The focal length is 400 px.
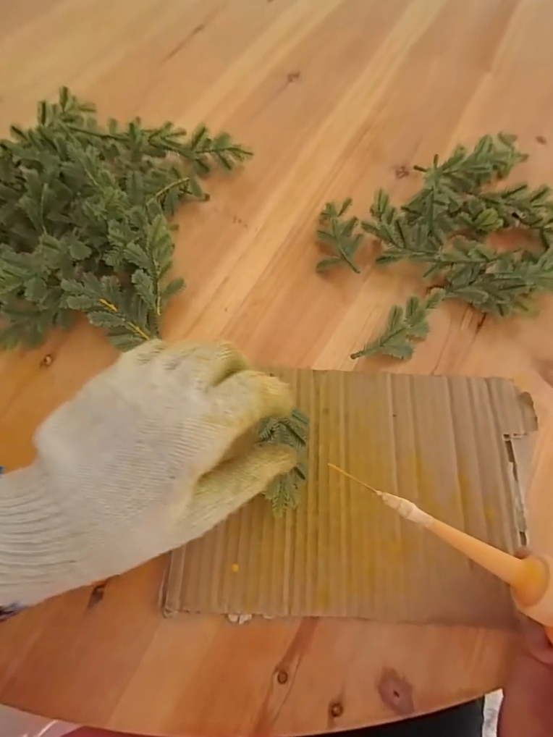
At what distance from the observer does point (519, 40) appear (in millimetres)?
537

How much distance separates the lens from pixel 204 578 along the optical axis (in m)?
0.255

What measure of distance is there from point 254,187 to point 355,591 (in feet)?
1.198

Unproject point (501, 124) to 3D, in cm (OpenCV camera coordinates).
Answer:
(26.1, -28.3, 46.8)

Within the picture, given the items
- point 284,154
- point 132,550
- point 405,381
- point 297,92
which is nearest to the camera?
point 132,550

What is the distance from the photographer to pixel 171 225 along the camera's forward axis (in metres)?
0.375

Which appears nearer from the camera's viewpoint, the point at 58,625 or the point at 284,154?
the point at 58,625

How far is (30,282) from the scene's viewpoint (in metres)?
0.301

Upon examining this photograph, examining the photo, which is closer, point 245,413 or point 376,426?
point 245,413

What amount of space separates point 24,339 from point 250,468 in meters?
0.228

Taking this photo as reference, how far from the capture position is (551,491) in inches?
11.61

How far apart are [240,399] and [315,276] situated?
0.209 meters

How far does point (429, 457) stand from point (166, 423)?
0.206m

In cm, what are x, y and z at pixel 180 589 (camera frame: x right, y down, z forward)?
(-6.0, 13.8, 25.3)

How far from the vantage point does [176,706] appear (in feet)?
0.774

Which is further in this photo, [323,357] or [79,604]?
[323,357]

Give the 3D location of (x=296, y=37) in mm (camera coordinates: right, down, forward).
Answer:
(25, -421, 512)

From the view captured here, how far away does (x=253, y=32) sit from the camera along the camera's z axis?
51.6cm

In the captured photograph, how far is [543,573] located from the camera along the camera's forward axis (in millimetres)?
189

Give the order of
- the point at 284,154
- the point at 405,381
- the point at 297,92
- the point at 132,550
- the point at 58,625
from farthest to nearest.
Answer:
the point at 297,92, the point at 284,154, the point at 405,381, the point at 58,625, the point at 132,550

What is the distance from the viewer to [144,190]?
35.2 cm

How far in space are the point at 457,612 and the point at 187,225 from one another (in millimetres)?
374

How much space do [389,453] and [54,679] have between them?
9.96 inches
